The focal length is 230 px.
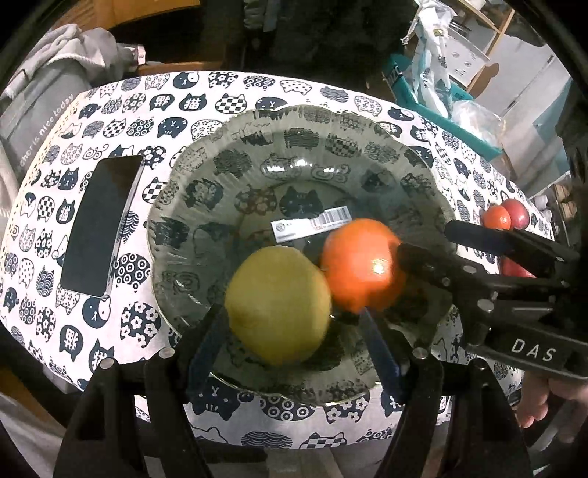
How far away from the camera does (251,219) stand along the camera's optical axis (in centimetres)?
20.4

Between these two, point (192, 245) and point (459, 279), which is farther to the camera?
point (192, 245)

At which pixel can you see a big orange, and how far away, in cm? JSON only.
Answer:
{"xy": [362, 263], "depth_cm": 13.6}

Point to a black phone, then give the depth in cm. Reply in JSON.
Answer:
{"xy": [101, 224], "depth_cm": 16.6}

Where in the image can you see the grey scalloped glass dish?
(294,110)

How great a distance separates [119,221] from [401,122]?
0.360 metres

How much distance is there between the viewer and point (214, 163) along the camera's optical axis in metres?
0.211

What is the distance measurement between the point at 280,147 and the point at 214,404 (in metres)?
0.249

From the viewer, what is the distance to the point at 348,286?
13.8cm

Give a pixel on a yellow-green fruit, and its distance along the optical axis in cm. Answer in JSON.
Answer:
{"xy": [278, 305], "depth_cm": 11.9}

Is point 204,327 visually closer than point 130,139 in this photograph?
Yes

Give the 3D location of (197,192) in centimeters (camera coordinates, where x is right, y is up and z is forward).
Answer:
(-9.2, 5.3, 20.0)

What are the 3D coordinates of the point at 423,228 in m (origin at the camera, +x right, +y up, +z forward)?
(0.121, 0.018, 0.183)

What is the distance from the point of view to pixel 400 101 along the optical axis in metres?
0.375

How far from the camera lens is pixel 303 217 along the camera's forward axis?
21.0 centimetres

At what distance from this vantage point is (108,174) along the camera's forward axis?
18.3cm

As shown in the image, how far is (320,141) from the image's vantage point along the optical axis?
8.97 inches

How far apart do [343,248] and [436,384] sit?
0.102m

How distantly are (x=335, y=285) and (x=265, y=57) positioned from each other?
533 mm

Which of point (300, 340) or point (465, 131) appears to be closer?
point (300, 340)

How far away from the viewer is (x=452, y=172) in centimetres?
25.4
